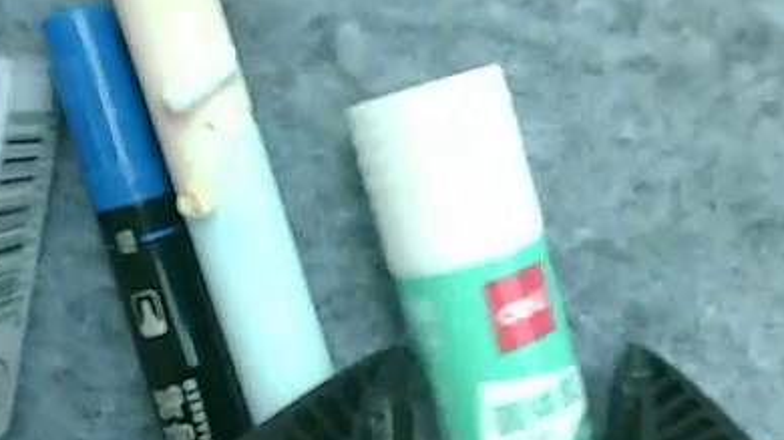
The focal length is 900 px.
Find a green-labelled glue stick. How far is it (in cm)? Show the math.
Position in the image: (437, 145)
Edges: (436, 408), (577, 368)
Size in pixels = √((577 - 436)² + (408 - 368)²) = 147 px
True size ≈ 1.9 cm
Distance from the camera = focal length · true size / size in pixels = 900 · 1.9 / 147 = 11.6 cm
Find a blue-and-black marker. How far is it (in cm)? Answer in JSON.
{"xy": [185, 366], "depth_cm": 11.7}
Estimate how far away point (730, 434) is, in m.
0.104
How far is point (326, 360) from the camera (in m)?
0.122
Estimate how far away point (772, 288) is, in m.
0.125
